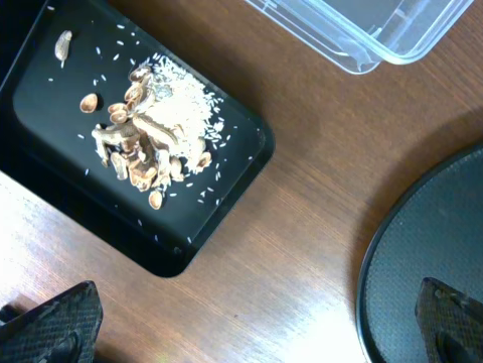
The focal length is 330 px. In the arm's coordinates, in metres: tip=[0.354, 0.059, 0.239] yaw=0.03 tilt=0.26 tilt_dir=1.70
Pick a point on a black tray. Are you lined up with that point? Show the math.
Black tray: at (11, 115)
Where the gripper would land: (267, 167)
Gap right in the image ≈ -0.267 m
Gap up in the image ≈ 0.052 m
Image right, in the arm's axes = (cos(yaw), sin(yaw)) = (cos(0.03), sin(0.03)) = (1.000, 0.030)
Image up, in the arm's axes = (-sin(yaw), cos(yaw)) = (-0.030, 1.000)
Move = gap right * image right + gap up * image up = -0.267 * (1.000, 0.030) + 0.052 * (-0.030, 1.000) = (-0.269, 0.044) m
Goal = tip + move = (0.354, 0.059) + (-0.269, 0.044) = (0.085, 0.103) m
Length of the move = sqrt((-0.269)^2 + 0.044^2) = 0.273 m
Lined up (within 0.02 m)? 0.273 >= 0.02, so no
